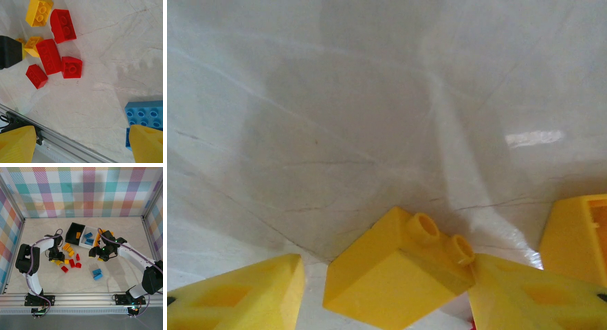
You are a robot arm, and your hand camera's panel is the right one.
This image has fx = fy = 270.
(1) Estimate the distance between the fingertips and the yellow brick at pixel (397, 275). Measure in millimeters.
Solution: 15
